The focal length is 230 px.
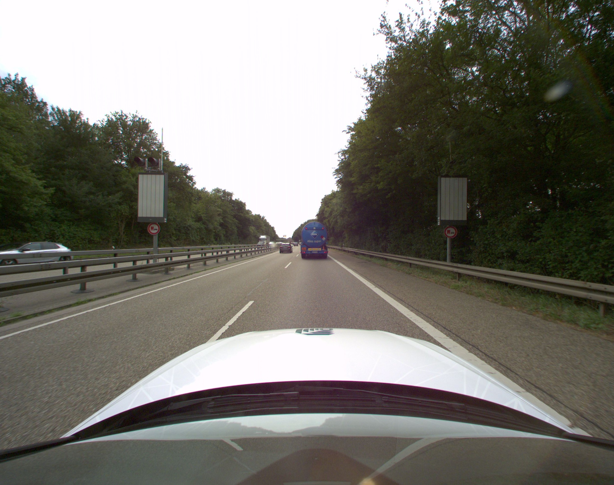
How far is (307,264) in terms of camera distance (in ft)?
52.5

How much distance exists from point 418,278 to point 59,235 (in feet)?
102

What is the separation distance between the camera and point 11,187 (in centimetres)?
1636

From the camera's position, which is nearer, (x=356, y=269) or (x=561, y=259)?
(x=561, y=259)

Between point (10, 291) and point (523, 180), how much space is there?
15.7 m

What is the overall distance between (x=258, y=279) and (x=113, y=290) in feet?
15.4

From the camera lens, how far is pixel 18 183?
18.0 metres

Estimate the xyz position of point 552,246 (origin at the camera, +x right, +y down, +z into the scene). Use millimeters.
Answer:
(7337, 166, 6983)

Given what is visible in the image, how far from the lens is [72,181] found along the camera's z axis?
22.7 m

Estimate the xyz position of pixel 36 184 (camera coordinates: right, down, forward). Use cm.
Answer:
(-2006, -406, 1678)

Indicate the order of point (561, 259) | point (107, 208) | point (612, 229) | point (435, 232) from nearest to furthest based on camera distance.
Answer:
point (612, 229)
point (561, 259)
point (435, 232)
point (107, 208)

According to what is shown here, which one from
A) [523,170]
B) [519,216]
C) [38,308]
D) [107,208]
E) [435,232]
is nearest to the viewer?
[38,308]

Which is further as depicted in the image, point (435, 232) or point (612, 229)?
point (435, 232)

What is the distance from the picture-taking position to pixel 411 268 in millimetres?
11574

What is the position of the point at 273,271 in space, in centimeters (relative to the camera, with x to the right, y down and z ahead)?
(-202, 158, 1210)

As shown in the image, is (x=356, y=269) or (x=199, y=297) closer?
(x=199, y=297)

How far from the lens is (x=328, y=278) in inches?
387

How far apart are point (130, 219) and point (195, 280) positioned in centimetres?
3076

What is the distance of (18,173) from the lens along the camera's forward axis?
16.5 meters

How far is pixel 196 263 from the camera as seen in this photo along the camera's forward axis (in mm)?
15250

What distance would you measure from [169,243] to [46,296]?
1524 inches

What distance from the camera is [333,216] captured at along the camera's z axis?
1395 inches

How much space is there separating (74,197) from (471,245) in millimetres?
34802
